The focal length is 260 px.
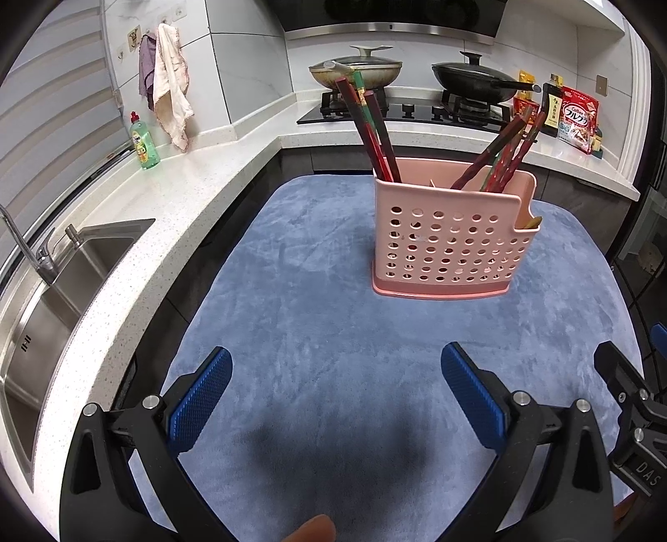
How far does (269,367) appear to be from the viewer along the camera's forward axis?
24.9 cm

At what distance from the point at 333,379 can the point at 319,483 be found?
0.11m

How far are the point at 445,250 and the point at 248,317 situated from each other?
0.770ft

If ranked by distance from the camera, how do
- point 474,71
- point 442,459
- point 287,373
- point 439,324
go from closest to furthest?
1. point 442,459
2. point 287,373
3. point 439,324
4. point 474,71

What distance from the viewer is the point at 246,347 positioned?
266 millimetres

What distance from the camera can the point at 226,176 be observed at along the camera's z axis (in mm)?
461

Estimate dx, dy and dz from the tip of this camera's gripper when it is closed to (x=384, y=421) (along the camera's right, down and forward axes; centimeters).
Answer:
(4.6, 10.3, 7.1)

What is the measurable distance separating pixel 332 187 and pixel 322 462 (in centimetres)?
44.9

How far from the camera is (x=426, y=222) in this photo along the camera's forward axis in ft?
0.72

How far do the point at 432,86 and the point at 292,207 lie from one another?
96.6 cm

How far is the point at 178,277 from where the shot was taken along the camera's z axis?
346 millimetres

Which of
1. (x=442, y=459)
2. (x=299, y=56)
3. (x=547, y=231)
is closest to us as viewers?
(x=442, y=459)

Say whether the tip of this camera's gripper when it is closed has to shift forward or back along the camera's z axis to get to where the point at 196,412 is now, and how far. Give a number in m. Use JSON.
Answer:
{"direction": "back", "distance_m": 0.058}

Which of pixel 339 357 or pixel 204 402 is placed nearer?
pixel 204 402

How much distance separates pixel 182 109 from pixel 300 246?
58.3cm

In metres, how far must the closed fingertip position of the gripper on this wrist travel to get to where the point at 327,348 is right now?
0.14

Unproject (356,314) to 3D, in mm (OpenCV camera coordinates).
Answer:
(24, 49, 285)

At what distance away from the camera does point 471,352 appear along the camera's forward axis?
0.24 metres

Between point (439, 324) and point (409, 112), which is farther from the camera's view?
point (409, 112)

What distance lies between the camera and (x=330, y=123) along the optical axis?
0.65 m

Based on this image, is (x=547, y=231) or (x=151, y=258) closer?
(x=151, y=258)

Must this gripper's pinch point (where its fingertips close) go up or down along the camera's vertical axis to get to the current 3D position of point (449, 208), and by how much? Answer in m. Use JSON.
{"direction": "up", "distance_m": 0.089}

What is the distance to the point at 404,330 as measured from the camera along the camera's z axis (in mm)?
265

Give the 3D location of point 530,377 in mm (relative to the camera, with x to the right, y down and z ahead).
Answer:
(214, 117, 202)

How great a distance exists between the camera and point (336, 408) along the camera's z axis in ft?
0.70

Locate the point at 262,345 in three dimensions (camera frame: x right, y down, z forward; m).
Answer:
(-0.079, 0.082, 0.267)

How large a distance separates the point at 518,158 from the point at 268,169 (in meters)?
0.56
